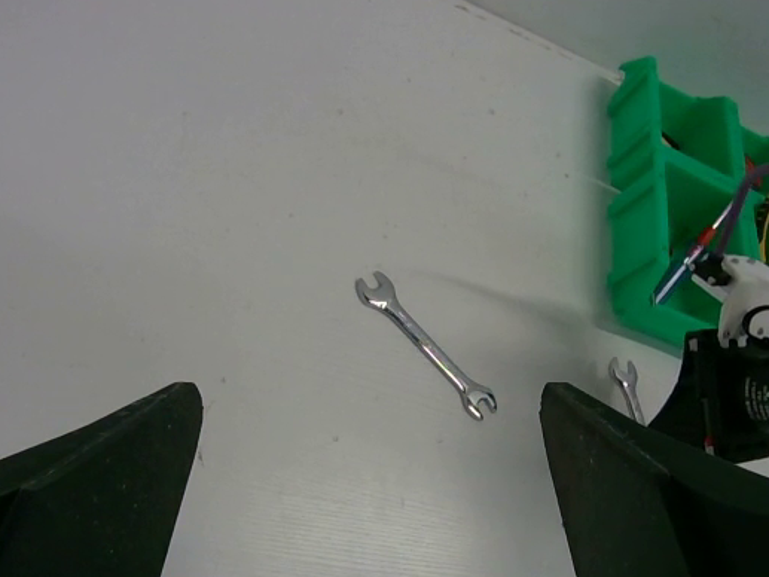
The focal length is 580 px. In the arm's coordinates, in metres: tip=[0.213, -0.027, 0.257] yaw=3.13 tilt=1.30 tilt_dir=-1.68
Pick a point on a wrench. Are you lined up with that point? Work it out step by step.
Wrench: pixel (380, 296)
Going straight down, the gripper lands at: (238, 505)
Error right in the image: about 0.098 m
Error up in the image: about 0.171 m
Image right, in the arm's axes = (cos(yaw), sin(yaw)) = (cos(3.13), sin(3.13)) = (-1.000, 0.012)
Image up, in the arm's axes = (-sin(yaw), cos(yaw)) = (-0.012, -1.000)
Move = error right * image right + error up * image up = 0.098 * (-1.000, 0.012) + 0.171 * (-0.012, -1.000) = (-0.100, -0.170) m
Target = tip + move = (0.213, -0.027) + (-0.100, -0.170) = (0.113, -0.197) m
Distance to move = sqrt((-0.100)^2 + (-0.170)^2) = 0.197 m
Lined up (within 0.02 m)? 0.197 >= 0.02, so no
